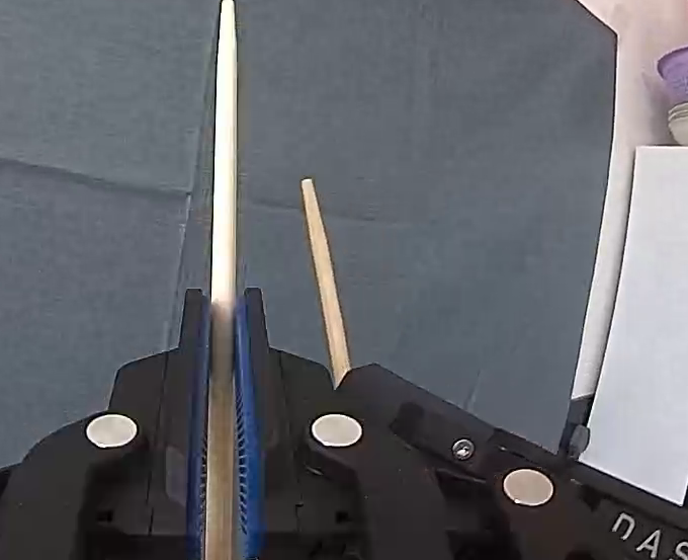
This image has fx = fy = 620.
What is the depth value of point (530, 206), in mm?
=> The camera is 670 mm from point (530, 206).
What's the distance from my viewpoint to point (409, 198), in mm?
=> 540 mm from the camera.
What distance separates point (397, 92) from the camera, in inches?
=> 20.1 in.
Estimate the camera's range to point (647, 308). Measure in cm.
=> About 81.0 cm.
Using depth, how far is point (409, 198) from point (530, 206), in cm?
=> Roughly 19.9 cm.
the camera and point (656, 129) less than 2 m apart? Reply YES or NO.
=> YES
